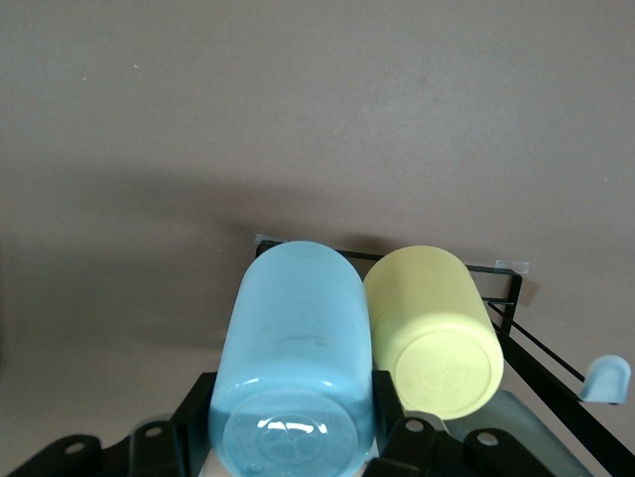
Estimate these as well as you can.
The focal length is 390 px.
Could you estimate how far the spot at pixel (545, 95) is from the camera?
Answer: 305 millimetres
Nearer to camera: the spot at pixel (272, 453), or the spot at pixel (304, 226)?
Answer: the spot at pixel (272, 453)
Of the spot at pixel (468, 116) and the spot at pixel (424, 316), which sits deeper in the scene?
Answer: the spot at pixel (468, 116)
